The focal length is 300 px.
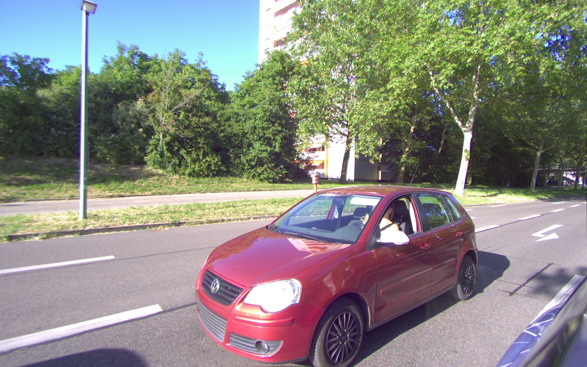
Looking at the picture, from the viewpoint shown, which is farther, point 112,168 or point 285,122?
point 285,122

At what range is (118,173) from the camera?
57.0 ft

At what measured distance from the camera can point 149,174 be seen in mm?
18191

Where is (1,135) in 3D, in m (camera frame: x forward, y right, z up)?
(16.65, -15.81, 2.33)

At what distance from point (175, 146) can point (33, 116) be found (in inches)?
295

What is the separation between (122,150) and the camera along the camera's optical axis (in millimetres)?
19281

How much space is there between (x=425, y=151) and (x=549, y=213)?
27654 millimetres

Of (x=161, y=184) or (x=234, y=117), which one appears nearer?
(x=161, y=184)

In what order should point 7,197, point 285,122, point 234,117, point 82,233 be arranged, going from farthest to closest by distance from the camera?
point 285,122 → point 234,117 → point 7,197 → point 82,233

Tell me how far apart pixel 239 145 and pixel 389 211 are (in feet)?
64.7

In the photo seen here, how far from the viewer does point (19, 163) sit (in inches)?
642

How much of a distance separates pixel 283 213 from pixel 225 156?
19.7 meters

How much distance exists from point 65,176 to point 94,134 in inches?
136

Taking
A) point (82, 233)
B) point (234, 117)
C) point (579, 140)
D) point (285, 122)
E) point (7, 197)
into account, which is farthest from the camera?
point (579, 140)

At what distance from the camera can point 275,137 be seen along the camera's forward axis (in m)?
22.8

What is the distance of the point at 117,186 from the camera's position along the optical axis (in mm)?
15953

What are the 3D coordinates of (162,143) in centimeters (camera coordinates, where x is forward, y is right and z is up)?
(1931, -811, 223)

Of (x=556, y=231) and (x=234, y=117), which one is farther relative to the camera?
(x=234, y=117)

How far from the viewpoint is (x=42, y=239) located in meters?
7.31

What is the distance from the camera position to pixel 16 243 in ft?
22.6

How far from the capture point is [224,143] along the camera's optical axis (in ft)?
72.2

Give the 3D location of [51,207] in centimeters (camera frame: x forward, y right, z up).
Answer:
(1136, -890, -99)

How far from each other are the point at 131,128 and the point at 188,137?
3607 mm
